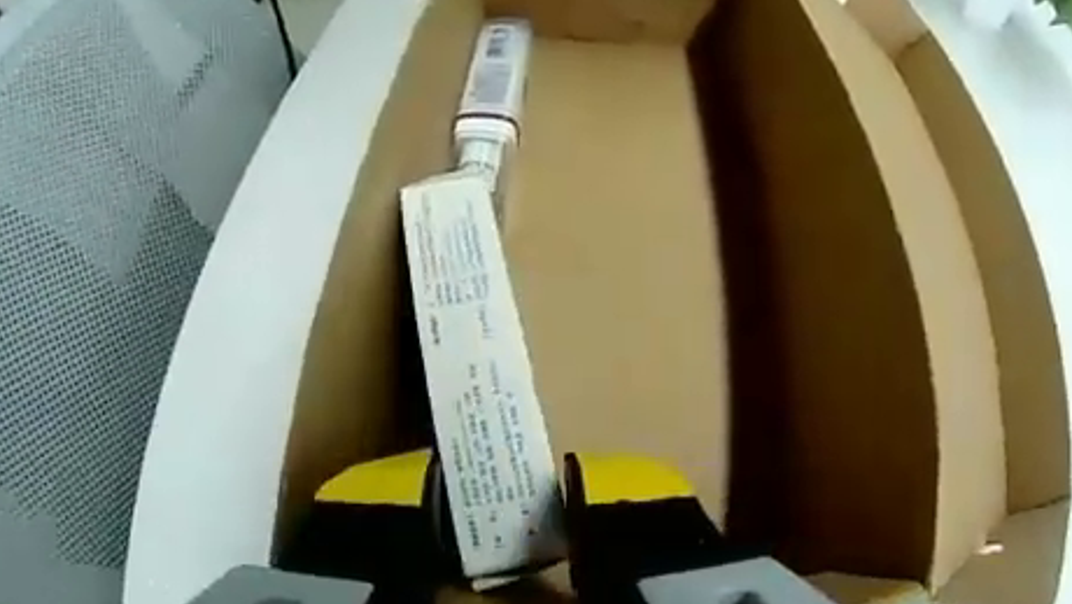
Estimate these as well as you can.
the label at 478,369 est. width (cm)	2.7
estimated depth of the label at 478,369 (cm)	12.3
